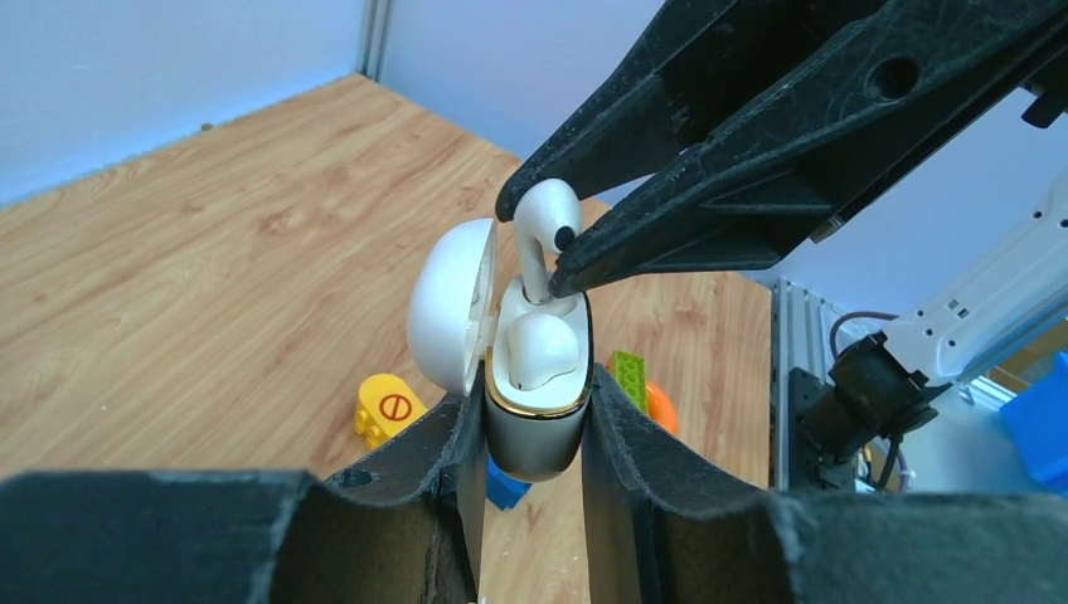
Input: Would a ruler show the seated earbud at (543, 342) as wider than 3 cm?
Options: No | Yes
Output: No
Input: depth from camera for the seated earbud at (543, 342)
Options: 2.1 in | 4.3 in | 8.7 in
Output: 4.3 in
